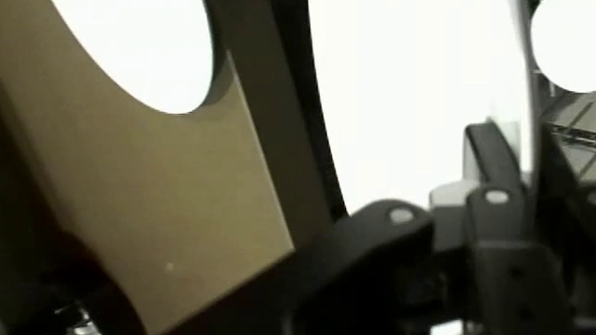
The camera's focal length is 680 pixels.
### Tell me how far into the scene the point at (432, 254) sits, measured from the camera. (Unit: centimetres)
approx. 12.1 centimetres

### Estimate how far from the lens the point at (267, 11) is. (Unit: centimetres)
approx. 43.4 centimetres

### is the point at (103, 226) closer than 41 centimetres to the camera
no

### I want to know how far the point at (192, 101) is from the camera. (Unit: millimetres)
approx. 462 millimetres

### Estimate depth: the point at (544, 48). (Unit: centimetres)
approx. 52.4 centimetres

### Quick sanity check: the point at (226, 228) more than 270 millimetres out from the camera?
yes

